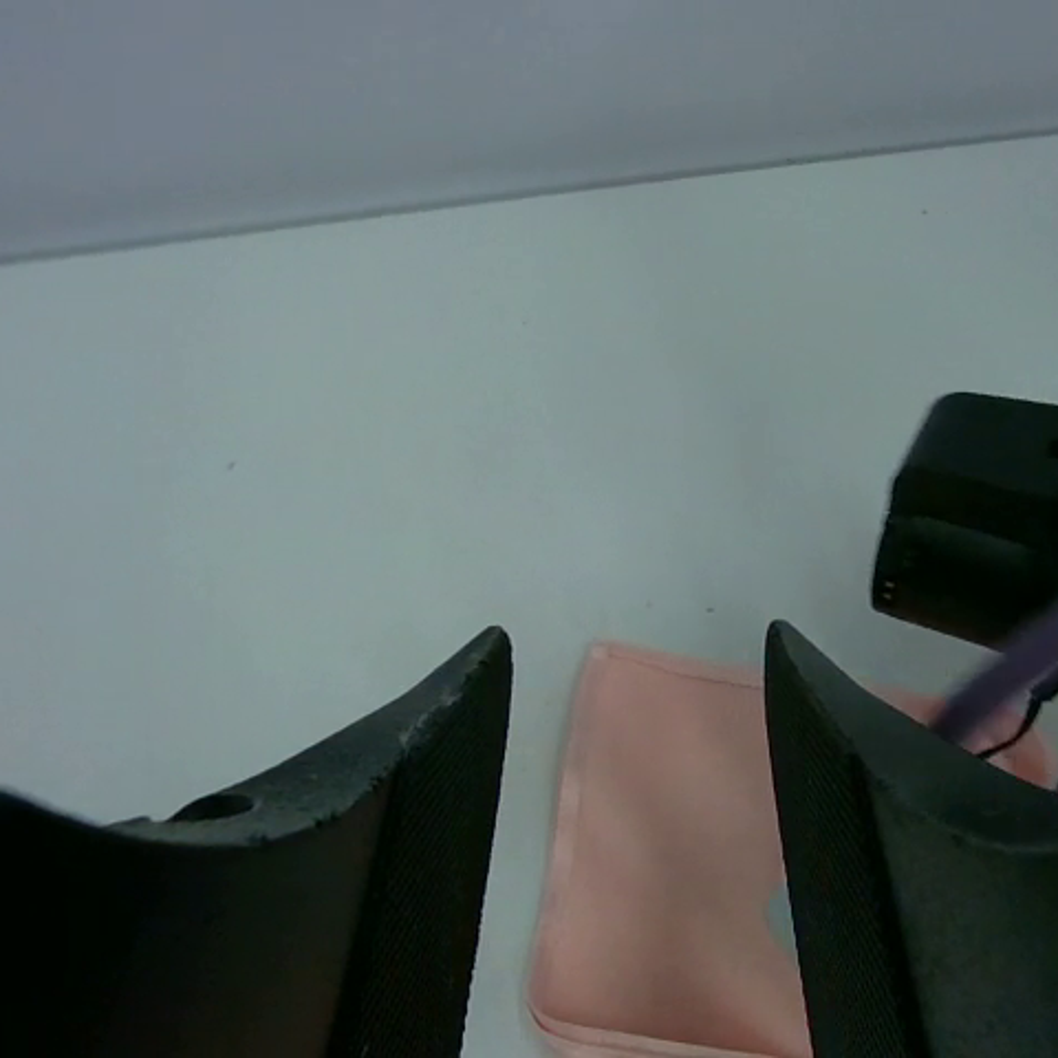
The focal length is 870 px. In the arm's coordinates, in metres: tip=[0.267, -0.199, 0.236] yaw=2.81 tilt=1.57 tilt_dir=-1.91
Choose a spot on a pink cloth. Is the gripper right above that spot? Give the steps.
Pink cloth: at (660, 957)
Spot straight below the gripper: (610, 962)
Offset right in the image ≈ 0.019 m
Offset up in the image ≈ 0.001 m
Image right, in the arm's axes = (cos(yaw), sin(yaw)) = (cos(2.81), sin(2.81)) = (-0.946, 0.326)
Image up, in the arm's axes = (-sin(yaw), cos(yaw)) = (-0.326, -0.946)
Move = offset right × image right + offset up × image up = 0.019 × (-0.946, 0.326) + 0.001 × (-0.326, -0.946) = (-0.018, 0.005) m
Goal = tip + move = (0.267, -0.199) + (-0.018, 0.005) = (0.249, -0.194) m
Length of the move = √((-0.018)² + 0.005²) = 0.019 m
Lined up (within 0.02 m)? 0.019 < 0.02, so yes
